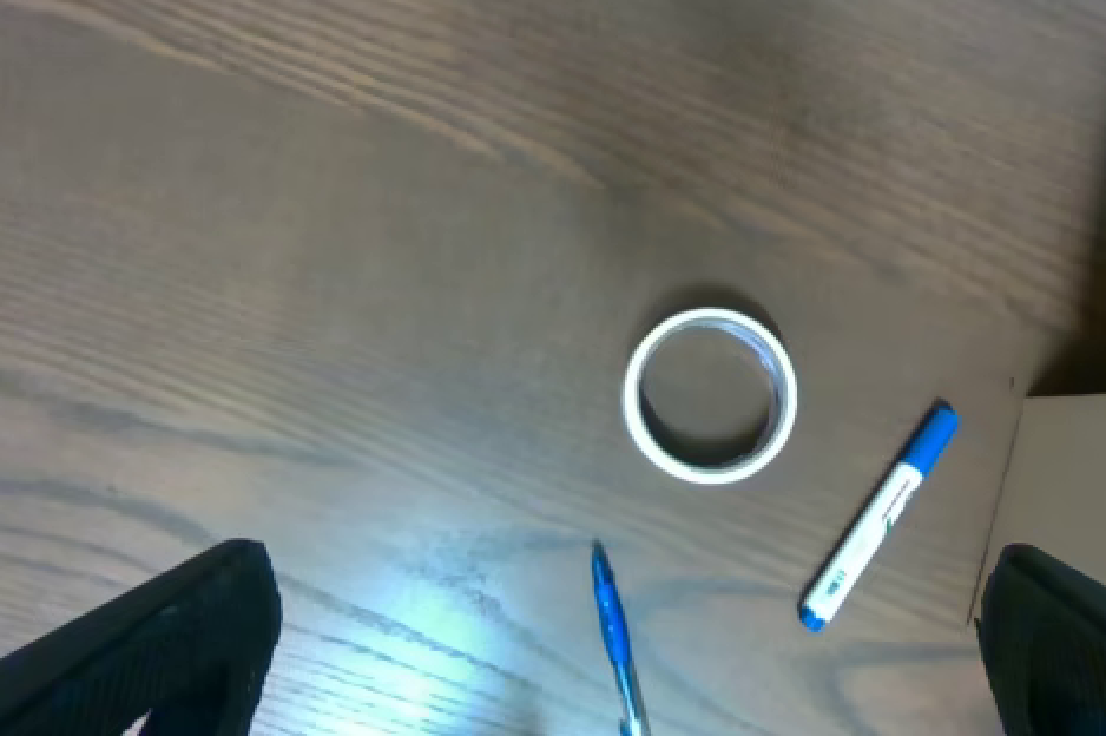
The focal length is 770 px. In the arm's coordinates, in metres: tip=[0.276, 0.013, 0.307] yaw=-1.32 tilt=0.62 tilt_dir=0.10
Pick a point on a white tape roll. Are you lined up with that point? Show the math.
White tape roll: pixel (711, 392)
Where the gripper would land, going straight down: (557, 465)
Error right in the image: about 0.083 m
Error up in the image: about 0.040 m
Image right, in the arm's axes = (cos(yaw), sin(yaw)) = (cos(-1.32), sin(-1.32)) = (0.248, -0.969)
Image up, in the arm's axes = (-sin(yaw), cos(yaw)) = (0.969, 0.248)
Move = error right * image right + error up * image up = 0.083 * (0.248, -0.969) + 0.040 * (0.969, 0.248) = (0.059, -0.071) m
Goal = tip + move = (0.276, 0.013) + (0.059, -0.071) = (0.335, -0.058) m
Length of the move = sqrt(0.059^2 + (-0.071)^2) = 0.092 m
Lined up (within 0.02 m)? 0.092 >= 0.02, so no
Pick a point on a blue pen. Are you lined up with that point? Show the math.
Blue pen: pixel (616, 642)
Where the gripper would land, going straight down: (557, 465)
Error right in the image: about 0.032 m
Error up in the image: about -0.090 m
Image right, in the arm's axes = (cos(yaw), sin(yaw)) = (cos(-1.32), sin(-1.32)) = (0.248, -0.969)
Image up, in the arm's axes = (-sin(yaw), cos(yaw)) = (0.969, 0.248)
Move = error right * image right + error up * image up = 0.032 * (0.248, -0.969) + (-0.090) * (0.969, 0.248) = (-0.079, -0.053) m
Goal = tip + move = (0.276, 0.013) + (-0.079, -0.053) = (0.197, -0.040) m
Length of the move = sqrt((-0.079)^2 + (-0.053)^2) = 0.095 m
Lined up (within 0.02 m)? 0.095 >= 0.02, so no
